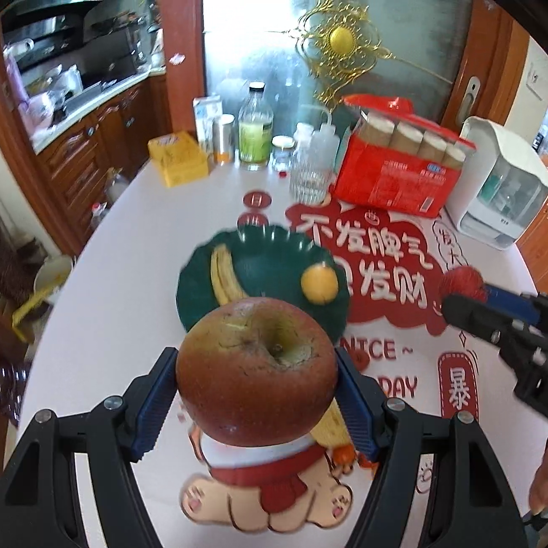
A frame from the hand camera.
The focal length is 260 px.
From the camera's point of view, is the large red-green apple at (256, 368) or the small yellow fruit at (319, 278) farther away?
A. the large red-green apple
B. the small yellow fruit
B
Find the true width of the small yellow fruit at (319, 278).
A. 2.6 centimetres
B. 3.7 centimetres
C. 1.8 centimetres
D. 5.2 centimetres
D
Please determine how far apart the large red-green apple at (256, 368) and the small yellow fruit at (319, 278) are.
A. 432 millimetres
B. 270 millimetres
B
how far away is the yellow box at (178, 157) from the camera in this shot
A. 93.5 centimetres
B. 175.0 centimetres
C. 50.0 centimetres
C
